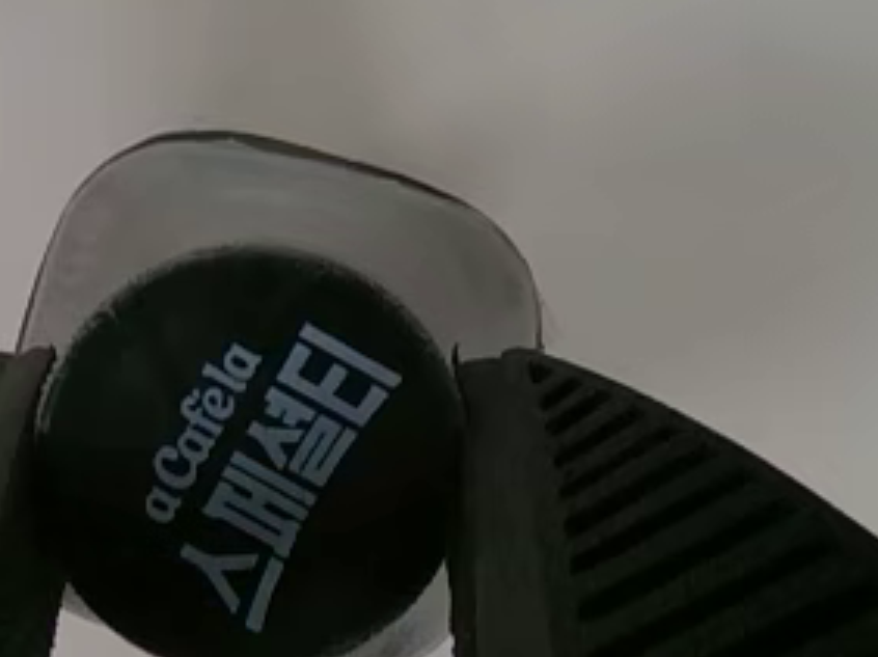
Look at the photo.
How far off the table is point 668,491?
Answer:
7.5in.
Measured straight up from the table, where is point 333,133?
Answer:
0.0in.
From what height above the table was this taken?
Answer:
11.2in.
